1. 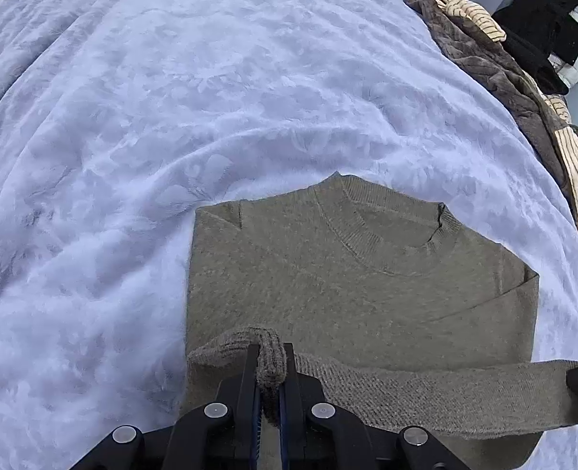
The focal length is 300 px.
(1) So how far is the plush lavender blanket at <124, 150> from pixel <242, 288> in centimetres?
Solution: around 21.8 cm
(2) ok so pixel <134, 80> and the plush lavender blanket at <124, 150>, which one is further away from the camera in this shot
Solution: pixel <134, 80>
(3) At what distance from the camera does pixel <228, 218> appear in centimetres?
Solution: around 27.7 cm
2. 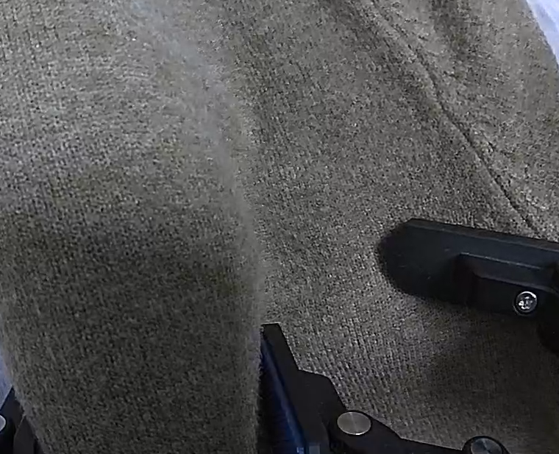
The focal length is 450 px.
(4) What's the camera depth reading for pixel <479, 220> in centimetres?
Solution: around 16.9 cm
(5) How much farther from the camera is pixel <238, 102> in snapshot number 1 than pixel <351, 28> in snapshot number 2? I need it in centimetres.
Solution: 18.8 cm
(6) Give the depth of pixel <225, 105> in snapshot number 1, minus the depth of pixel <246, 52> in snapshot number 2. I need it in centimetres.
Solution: 20.0 cm
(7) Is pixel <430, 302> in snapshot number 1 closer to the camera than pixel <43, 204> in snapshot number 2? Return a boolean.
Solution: false
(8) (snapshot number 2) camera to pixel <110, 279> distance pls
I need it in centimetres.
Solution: around 7.2 cm
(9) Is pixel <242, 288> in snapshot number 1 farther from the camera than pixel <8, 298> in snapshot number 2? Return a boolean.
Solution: true
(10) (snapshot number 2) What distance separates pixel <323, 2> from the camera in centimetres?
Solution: around 15.8 cm
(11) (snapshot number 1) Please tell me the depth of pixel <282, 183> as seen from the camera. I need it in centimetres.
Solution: around 31.3 cm
